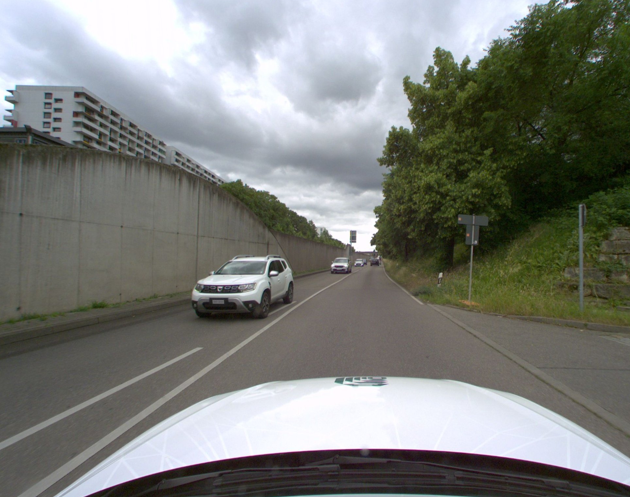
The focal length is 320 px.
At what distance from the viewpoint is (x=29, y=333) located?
670 centimetres

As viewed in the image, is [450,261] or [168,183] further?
[450,261]

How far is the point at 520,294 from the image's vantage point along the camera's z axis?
8.50m

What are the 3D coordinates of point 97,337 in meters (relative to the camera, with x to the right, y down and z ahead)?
(-4.09, 1.69, 6.66)

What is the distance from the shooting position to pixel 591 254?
31.9 feet

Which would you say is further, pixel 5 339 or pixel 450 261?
pixel 450 261

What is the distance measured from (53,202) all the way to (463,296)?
11.6 meters

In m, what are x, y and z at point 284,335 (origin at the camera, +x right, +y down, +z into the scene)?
(-0.56, 1.71, 6.41)

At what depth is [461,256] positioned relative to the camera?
18739 mm

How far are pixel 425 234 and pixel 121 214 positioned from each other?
42.7ft

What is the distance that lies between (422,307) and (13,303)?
31.4 feet

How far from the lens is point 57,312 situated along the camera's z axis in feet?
26.8

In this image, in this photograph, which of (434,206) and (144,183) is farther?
(434,206)

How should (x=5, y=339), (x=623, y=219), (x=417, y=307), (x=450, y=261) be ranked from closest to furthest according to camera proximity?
(x=5, y=339)
(x=417, y=307)
(x=623, y=219)
(x=450, y=261)

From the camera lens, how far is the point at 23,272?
7612 mm

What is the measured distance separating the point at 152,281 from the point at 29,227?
156 inches

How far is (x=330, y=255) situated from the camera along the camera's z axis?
46241mm

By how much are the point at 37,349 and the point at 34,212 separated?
11.2 feet

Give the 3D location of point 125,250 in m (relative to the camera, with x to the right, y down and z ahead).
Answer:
(-5.46, 0.08, 10.21)

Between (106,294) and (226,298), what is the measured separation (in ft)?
11.9

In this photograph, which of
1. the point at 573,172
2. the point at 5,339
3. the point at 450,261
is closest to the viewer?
the point at 5,339

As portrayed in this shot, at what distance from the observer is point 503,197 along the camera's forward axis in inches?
522

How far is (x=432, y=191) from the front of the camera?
46.4ft
